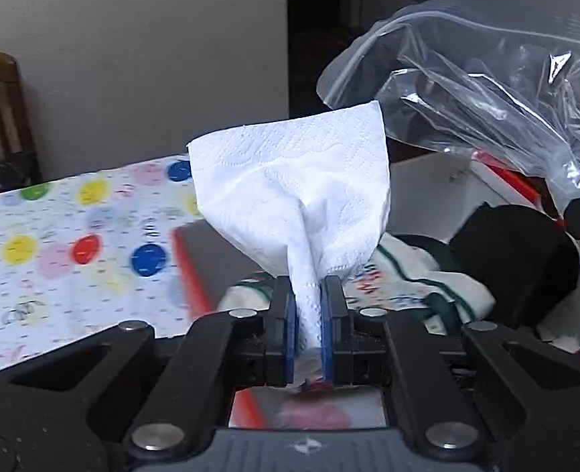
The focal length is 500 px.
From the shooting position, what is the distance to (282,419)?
0.995ft

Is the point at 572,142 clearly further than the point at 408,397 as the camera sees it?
Yes

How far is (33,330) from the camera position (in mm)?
406

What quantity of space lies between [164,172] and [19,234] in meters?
0.189

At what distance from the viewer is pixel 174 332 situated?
1.354ft

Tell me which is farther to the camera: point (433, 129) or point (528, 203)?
point (528, 203)

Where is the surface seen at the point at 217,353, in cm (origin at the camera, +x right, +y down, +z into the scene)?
(-1.3, 2.1, 8.9)

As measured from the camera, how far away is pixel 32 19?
3.222ft

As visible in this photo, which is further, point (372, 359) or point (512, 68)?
point (512, 68)

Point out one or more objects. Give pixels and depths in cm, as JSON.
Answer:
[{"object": "crumpled white paper tissue", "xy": [305, 192], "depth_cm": 18.0}]

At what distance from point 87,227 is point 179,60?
0.836 meters

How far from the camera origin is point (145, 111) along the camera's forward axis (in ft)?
4.145

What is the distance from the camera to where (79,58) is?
1095mm

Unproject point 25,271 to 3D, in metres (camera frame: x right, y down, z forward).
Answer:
(-0.267, 0.043, 0.459)

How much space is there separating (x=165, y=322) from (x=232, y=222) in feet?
0.890

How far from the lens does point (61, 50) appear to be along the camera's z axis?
1.062 m

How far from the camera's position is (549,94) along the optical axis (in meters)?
0.181

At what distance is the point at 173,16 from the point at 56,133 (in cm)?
42.6
